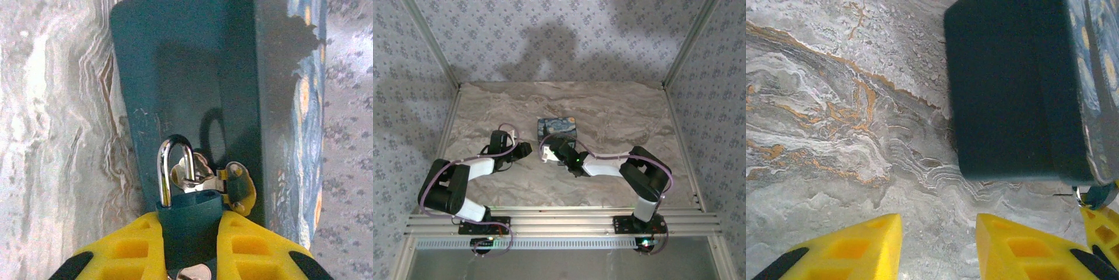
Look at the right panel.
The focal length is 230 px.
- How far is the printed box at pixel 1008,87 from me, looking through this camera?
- ~119 millimeters
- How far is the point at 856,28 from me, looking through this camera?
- ~117 millimeters
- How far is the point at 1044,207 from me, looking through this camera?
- ~233 millimeters
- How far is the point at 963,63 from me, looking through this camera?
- ~144 millimeters
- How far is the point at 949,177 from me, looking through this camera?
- ~150 millimeters
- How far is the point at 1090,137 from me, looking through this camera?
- ~92 millimeters
